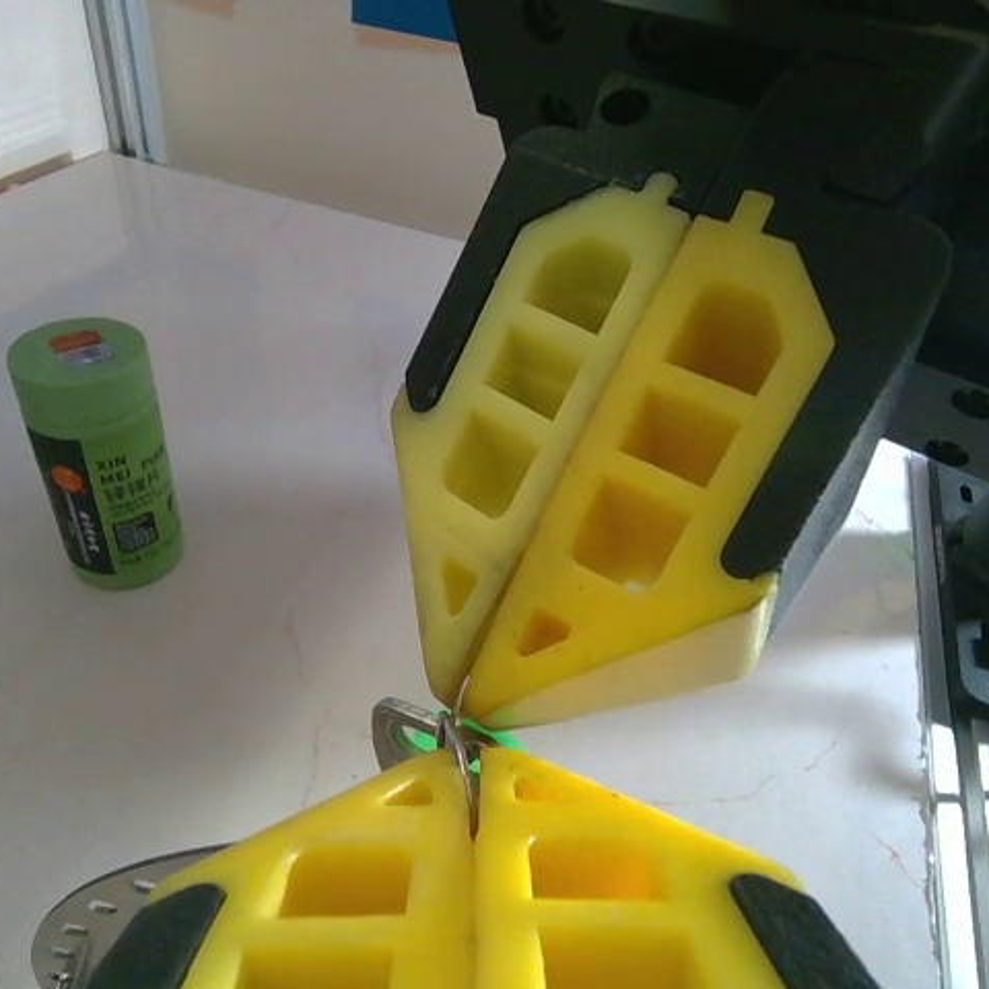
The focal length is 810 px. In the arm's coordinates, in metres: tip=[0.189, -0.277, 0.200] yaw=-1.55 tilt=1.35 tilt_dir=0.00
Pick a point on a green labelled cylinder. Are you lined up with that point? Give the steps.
Green labelled cylinder: pixel (97, 454)
Where the gripper would land if it went straight down: below the picture
Error right in the picture ≈ -0.134 m
Error up in the picture ≈ 0.196 m
Picture right, in the arm's axes = (cos(yaw), sin(yaw)) = (cos(-1.55), sin(-1.55)) = (0.021, -1.000)
Picture up, in the arm's axes = (-sin(yaw), cos(yaw)) = (1.000, 0.021)
Move = error right × picture right + error up × picture up = -0.134 × (0.021, -1.000) + 0.196 × (1.000, 0.021) = (0.193, 0.138) m
Target = tip + move = (0.189, -0.277) + (0.193, 0.138) = (0.382, -0.139) m
Distance to move = √(0.193² + 0.138²) = 0.237 m
Lined up (within 0.02 m)? 0.237 ≥ 0.02, so no
